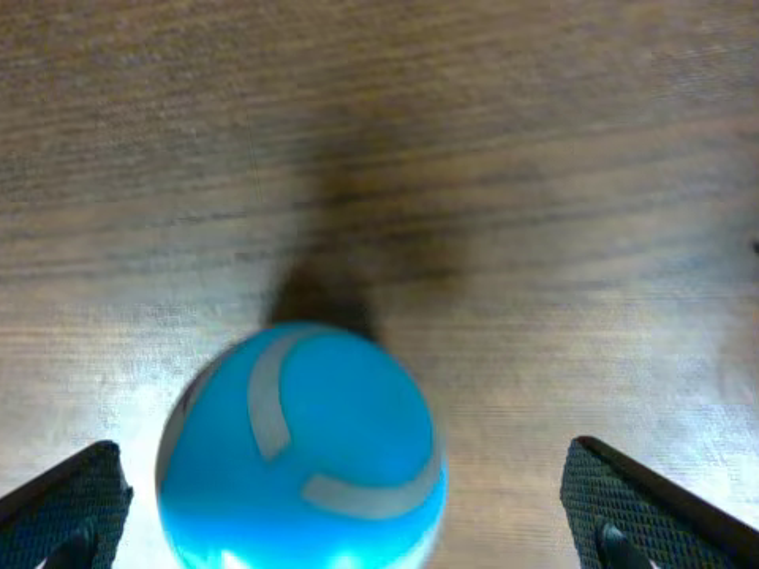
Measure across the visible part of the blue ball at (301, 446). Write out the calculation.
True size ≈ 5.2 cm
Opposite edges: (162, 446), (438, 446)
Size in the image = 438 − 162 = 276 px
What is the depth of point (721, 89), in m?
0.097
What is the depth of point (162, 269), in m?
0.135
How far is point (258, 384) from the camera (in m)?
0.092
